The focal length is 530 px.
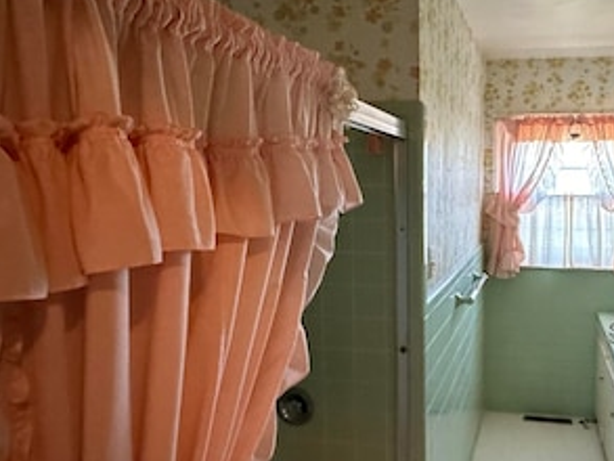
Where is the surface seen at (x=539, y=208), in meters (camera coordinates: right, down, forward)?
(1.51, -0.14, 3.19)

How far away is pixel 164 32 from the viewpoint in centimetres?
81

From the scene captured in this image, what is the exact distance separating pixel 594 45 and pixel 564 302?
1586 millimetres

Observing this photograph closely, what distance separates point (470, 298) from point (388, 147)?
3.60 feet

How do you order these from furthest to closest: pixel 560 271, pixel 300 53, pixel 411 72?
pixel 560 271
pixel 411 72
pixel 300 53

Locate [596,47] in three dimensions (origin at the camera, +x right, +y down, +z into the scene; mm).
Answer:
(1671, -1071, 2766)

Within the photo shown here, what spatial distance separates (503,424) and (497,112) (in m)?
2.00

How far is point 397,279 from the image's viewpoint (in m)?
1.78

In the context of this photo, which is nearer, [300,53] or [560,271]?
[300,53]

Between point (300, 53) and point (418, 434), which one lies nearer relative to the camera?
point (300, 53)

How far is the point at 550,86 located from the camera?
305cm

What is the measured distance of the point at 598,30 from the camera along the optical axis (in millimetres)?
2481

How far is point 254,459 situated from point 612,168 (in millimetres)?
2855

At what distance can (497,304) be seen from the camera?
3318 mm

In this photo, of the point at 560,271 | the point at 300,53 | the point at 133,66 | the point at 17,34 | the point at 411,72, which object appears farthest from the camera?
the point at 560,271

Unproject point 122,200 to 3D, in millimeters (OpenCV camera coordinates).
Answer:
(-189, -34, 679)

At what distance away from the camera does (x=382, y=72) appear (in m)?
1.72

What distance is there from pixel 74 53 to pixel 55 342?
0.33 meters

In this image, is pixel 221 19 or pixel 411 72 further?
pixel 411 72

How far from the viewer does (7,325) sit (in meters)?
0.72

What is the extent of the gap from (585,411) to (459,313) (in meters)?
1.46

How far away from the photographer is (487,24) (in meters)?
2.55

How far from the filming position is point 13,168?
635 millimetres
